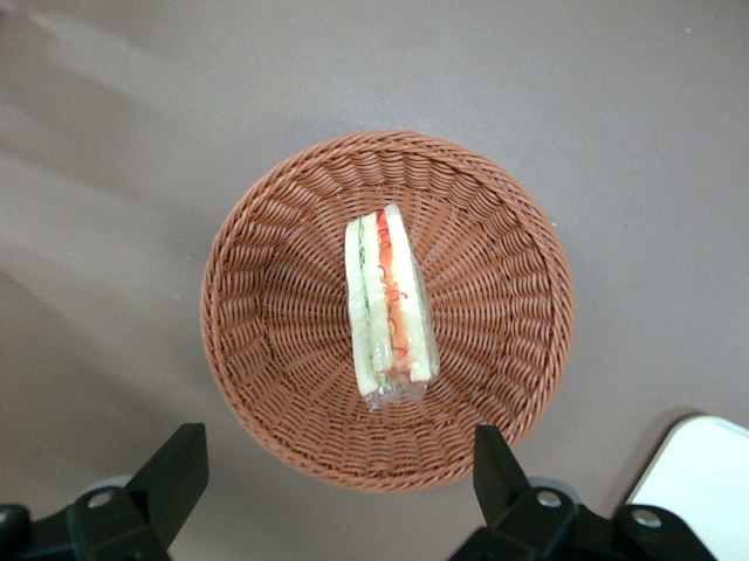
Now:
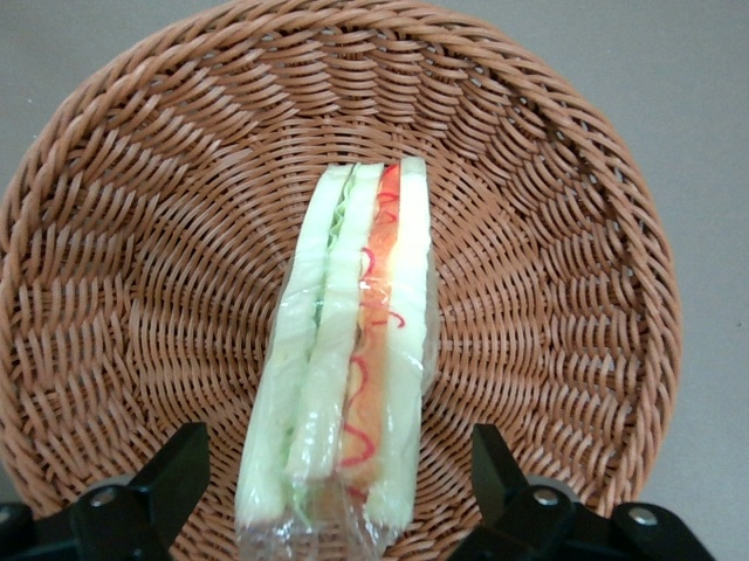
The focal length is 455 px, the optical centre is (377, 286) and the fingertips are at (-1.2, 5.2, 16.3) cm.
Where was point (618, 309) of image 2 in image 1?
[535, 271]
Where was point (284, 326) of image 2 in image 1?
[354, 314]
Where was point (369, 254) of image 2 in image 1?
[382, 268]
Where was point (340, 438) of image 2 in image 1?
[391, 351]
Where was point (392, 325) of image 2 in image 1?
[401, 299]
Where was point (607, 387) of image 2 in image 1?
[540, 315]
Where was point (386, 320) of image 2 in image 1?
[398, 297]
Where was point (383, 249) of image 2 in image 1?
[387, 263]
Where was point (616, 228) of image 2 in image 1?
[521, 228]
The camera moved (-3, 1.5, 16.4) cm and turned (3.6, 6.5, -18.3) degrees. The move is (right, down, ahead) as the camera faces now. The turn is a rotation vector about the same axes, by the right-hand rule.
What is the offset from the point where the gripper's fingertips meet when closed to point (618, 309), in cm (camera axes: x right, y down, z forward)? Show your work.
In image 1: (535, 271)
Lens distortion: small
Without the rotation = (535, 271) rotated by (-3.6, -6.5, 18.3) degrees = (473, 340)
Shift in x = 473 - 618 = -145 px
Pixels from centre = 473 - 377 = 96 px
Depth = (focal length × move right - pixels from centre × move ahead) / shift = (455 × (-3) - 96 × 16.4) / (-145) = (-1365 - 1574.4) / (-145) = -2939.4 / (-145) = 20.3 cm
Right of the camera = (x - centre x) × depth / focal length = (618 - 377) × 20.3 / 455 = 10.8 cm
Down from the camera = (y - centre y) × depth / focal length = (309 - 286) × 20.3 / 455 = 1.0 cm
From the fingertips = (right, down, depth) - fingertips = (10.8, 1.0, 20.3) - (-1.2, 5.2, 16.3) = (12.0, -4.2, 4.0) cm
Would the fingertips close on that exact spot? no
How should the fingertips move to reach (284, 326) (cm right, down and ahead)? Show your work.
In image 1: (354, 314)
Lens distortion: small
Without the rotation = (354, 314) rotated by (-3.6, -6.5, 18.3) degrees = (290, 326)
Shift in x = 290 - 284 = 6 px, too small to triangulate
Depth by eye ≈ 14.8 cm
Right of the camera = (x - centre x) × depth / focal length = (284 - 377) × 14.8 / 455 = -3.0 cm
Down from the camera = (y - centre y) × depth / focal length = (326 - 286) × 14.8 / 455 = 1.3 cm
From the fingertips = (right, down, depth) - fingertips = (-3.0, 1.3, 14.8) - (-1.2, 5.2, 16.3) = (-1.8, -3.9, -1.5) cm
Would the fingertips close on that exact spot? no
